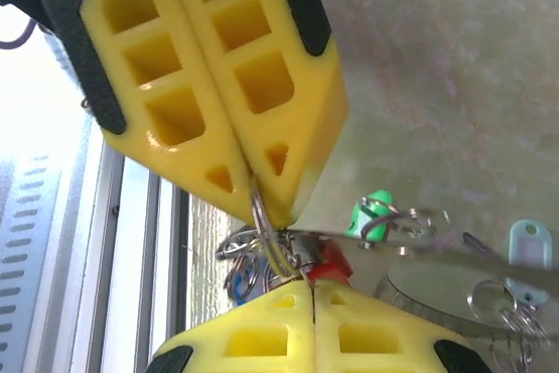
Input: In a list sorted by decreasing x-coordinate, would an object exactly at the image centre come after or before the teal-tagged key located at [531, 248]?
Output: after
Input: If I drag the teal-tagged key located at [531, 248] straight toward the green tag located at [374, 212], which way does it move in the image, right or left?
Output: left
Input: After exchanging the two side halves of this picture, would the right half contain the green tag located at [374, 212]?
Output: no
